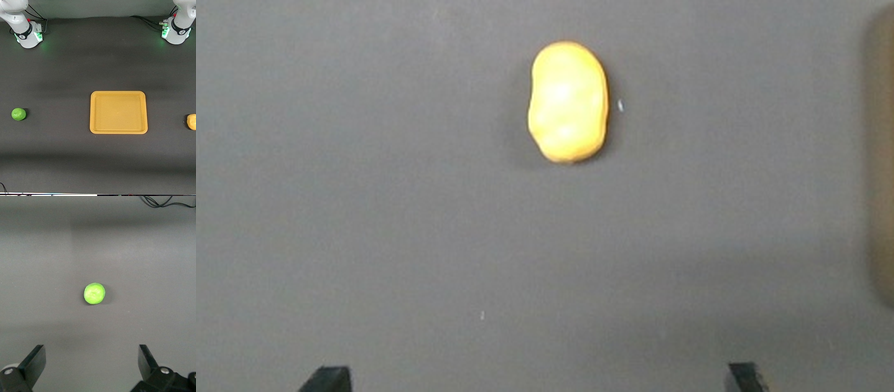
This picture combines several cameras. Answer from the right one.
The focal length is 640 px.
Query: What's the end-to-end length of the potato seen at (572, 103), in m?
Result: 0.097 m.
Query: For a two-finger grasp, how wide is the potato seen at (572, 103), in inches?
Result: 2.5 in.
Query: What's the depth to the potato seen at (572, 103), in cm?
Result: 49.7 cm.
